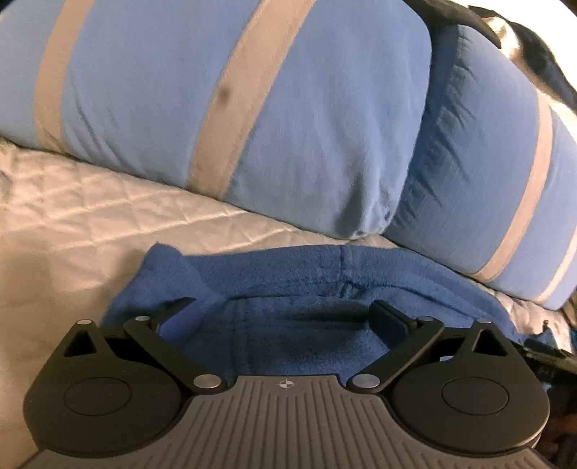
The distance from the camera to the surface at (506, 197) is 270 mm.
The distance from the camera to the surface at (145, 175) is 236 mm.
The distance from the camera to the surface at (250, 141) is 221 mm.
